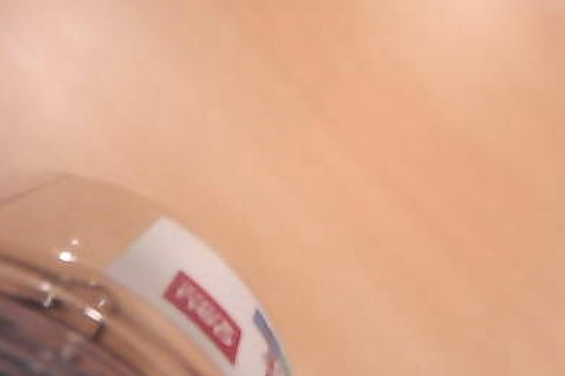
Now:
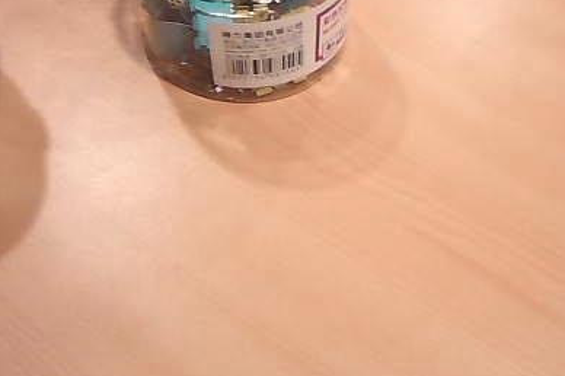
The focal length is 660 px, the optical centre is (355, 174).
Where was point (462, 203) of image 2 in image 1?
out of view
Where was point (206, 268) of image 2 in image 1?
out of view
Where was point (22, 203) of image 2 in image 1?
out of view
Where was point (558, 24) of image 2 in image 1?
out of view
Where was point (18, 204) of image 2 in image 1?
out of view
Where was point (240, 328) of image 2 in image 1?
out of view
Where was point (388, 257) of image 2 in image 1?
out of view
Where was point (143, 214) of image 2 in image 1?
out of view
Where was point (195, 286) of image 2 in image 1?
out of view
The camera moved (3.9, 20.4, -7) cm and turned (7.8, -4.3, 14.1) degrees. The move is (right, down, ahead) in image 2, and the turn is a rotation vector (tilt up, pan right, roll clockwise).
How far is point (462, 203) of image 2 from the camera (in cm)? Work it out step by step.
Same point in image 1: out of view, so can't triangulate
Depth by eye ≈ 27.0 cm
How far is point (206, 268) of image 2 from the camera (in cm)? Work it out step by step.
Same point in image 1: out of view, so can't triangulate
Depth by eye ≈ 24.4 cm
